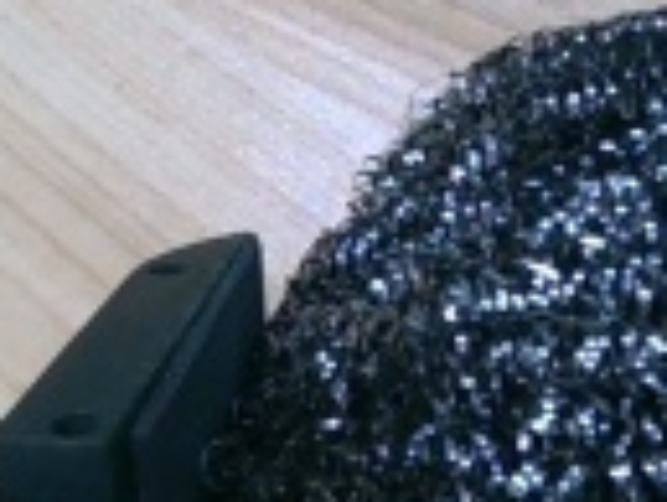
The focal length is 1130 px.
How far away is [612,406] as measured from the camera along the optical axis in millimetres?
59

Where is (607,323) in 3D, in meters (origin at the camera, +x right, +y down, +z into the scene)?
(0.015, 0.004, 0.061)

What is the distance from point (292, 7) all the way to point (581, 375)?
0.102m

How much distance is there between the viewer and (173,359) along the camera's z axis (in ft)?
0.263

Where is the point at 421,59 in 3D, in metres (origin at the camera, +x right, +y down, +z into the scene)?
(0.012, -0.025, 0.145)

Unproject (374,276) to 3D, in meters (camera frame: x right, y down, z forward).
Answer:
(0.003, 0.002, 0.069)

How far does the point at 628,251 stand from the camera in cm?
6.3

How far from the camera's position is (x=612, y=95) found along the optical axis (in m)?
0.072

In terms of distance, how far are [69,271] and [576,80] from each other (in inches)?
3.12

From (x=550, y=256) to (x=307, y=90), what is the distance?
0.279ft

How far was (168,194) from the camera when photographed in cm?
14.0

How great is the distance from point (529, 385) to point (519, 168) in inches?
0.62

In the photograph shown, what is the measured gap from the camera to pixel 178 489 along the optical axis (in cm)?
7.7

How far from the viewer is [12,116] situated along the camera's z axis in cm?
14.9

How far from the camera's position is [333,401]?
0.065 meters

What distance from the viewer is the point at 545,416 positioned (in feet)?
0.193
